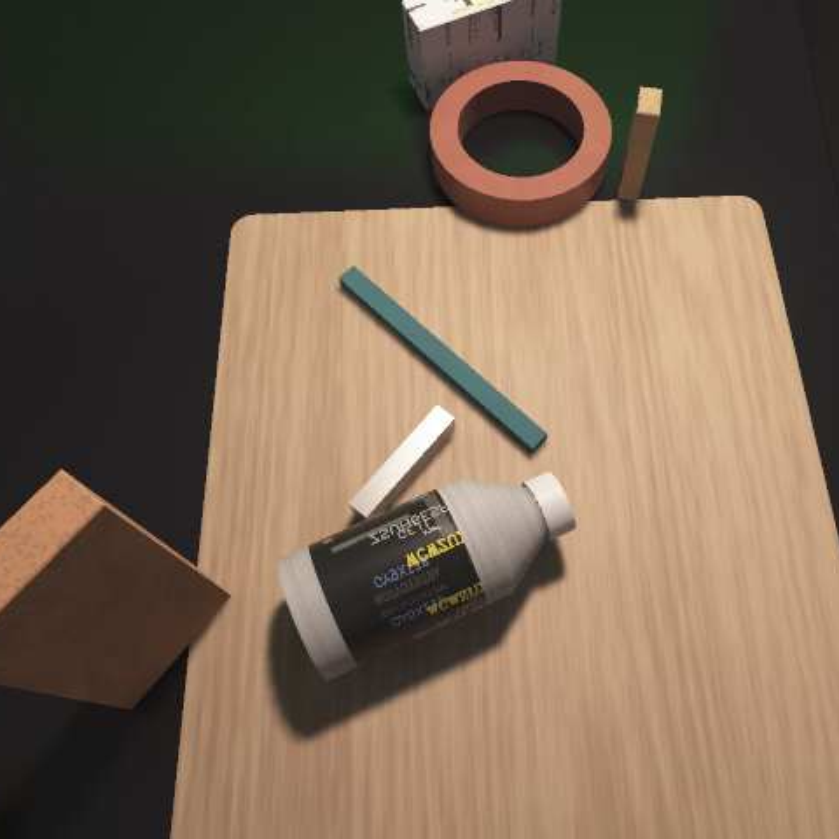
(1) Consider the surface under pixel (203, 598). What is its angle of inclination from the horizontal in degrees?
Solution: 90
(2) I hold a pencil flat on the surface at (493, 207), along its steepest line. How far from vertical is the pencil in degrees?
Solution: 0
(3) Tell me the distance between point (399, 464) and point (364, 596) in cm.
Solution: 8.5
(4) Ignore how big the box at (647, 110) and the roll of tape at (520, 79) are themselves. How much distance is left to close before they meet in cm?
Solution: 1.0
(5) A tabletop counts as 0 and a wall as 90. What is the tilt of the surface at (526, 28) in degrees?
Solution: 90
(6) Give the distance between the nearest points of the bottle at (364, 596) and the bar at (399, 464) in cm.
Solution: 0.9
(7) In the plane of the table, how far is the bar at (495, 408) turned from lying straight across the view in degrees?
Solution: 46
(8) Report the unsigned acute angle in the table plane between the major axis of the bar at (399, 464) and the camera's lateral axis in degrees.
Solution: 50
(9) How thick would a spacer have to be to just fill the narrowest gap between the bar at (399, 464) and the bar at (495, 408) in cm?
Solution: 1.8
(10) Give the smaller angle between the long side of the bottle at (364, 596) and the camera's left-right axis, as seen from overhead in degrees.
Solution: 23
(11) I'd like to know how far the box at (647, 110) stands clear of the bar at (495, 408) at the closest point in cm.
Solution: 14.7
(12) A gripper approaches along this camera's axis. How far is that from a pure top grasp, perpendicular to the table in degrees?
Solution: 24
